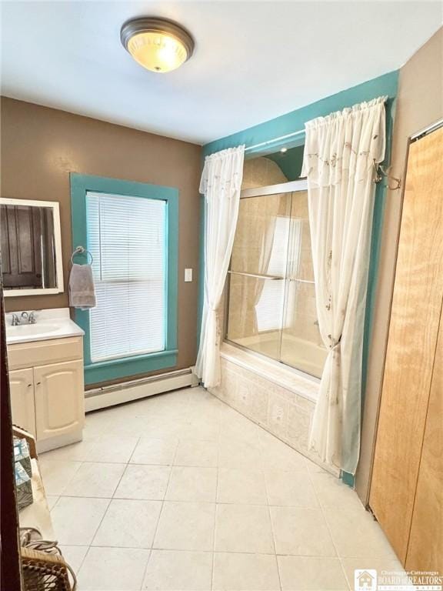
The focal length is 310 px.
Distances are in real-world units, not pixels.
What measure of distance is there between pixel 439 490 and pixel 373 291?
3.14 feet

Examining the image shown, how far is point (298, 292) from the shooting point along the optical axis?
3271 millimetres

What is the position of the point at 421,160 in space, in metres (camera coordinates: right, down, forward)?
(0.90, -0.61, 1.41)

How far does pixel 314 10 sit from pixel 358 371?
68.6 inches

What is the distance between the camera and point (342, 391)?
6.15 feet

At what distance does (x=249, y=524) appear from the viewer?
5.49 feet

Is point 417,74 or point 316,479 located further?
point 316,479

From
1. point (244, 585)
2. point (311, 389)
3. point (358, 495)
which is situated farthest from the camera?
point (311, 389)

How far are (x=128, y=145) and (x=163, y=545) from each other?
2.75 m

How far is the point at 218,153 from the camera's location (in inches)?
107

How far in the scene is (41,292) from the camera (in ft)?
7.77

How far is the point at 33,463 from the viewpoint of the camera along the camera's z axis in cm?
118

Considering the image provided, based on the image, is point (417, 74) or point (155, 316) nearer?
point (417, 74)

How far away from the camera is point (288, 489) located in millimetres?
1931

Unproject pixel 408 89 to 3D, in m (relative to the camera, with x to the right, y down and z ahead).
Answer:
(0.92, -1.01, 1.54)

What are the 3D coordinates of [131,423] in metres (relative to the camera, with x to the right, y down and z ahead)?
(-0.75, 1.06, 2.60)

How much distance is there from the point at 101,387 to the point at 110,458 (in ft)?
2.43

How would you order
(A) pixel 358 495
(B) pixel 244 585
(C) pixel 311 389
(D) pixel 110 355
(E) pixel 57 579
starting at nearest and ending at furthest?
(E) pixel 57 579, (B) pixel 244 585, (A) pixel 358 495, (C) pixel 311 389, (D) pixel 110 355

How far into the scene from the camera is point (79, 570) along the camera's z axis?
1.41m

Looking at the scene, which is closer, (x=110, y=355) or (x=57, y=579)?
(x=57, y=579)

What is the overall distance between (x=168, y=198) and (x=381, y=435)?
8.00 ft

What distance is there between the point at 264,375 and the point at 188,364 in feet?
3.36

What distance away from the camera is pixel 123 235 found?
8.93 feet
